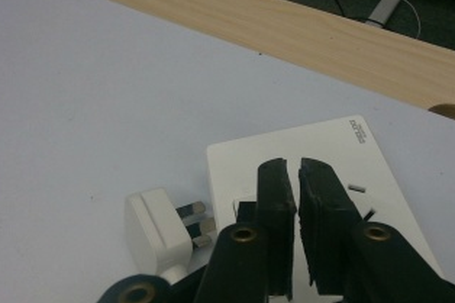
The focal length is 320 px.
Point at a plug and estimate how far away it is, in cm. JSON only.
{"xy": [161, 239], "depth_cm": 12.3}
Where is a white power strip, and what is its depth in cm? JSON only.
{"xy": [336, 141], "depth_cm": 15.6}
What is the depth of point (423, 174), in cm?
17.4
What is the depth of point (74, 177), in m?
0.178
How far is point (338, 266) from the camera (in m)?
0.072
